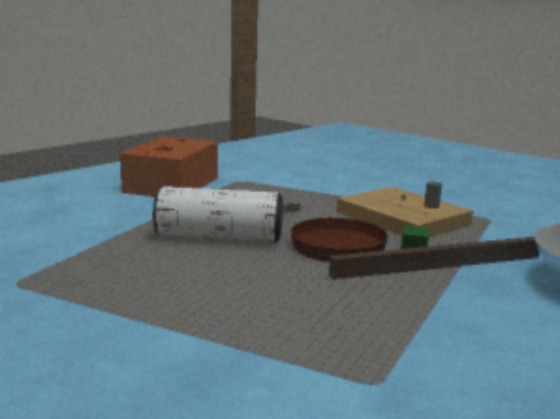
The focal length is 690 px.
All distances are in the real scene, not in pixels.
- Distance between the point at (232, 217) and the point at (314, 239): 9.4 cm
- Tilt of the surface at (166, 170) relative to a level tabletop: 90°
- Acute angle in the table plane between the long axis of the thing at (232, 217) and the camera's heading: 86°
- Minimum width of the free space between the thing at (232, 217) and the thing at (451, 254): 8.3 cm
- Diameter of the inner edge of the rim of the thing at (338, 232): 9.8 cm
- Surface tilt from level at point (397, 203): 1°
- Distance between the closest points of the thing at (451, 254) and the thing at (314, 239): 2.0 cm
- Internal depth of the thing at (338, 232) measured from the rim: 1.2 cm
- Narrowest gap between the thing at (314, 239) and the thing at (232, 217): 1.1 cm
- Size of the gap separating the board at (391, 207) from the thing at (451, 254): 6.6 cm
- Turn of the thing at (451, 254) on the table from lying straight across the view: 20°
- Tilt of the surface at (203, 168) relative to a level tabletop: 90°
